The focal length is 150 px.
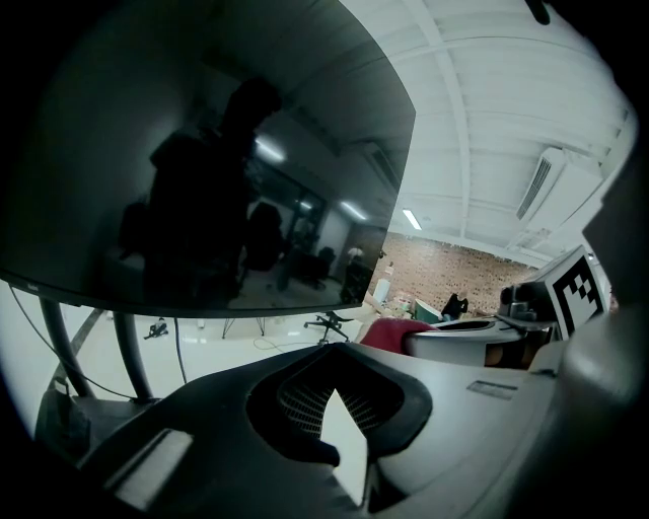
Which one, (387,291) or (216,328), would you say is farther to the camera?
(387,291)

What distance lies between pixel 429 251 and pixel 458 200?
6.400ft

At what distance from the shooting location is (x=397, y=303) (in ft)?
12.48

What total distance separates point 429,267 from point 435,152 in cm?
311.0

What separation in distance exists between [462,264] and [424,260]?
1.06m

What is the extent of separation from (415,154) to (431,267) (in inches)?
121.35

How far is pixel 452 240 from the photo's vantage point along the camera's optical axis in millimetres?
3462

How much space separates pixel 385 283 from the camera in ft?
13.75

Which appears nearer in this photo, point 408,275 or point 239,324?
point 239,324

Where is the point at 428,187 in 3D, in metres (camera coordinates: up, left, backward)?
(1.362, -1.863, -2.329)

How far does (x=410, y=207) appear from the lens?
3.31 meters

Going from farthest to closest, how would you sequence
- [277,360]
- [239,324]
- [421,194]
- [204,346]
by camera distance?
1. [421,194]
2. [239,324]
3. [204,346]
4. [277,360]

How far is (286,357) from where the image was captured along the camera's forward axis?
3.25 inches

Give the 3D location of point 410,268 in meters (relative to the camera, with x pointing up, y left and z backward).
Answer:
(-0.186, -2.426, -4.099)

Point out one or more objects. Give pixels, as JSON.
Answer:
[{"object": "cloth", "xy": [390, 331]}]

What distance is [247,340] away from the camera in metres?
1.32

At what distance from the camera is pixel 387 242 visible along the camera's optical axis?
4692 mm

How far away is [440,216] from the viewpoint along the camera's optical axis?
121.10 inches
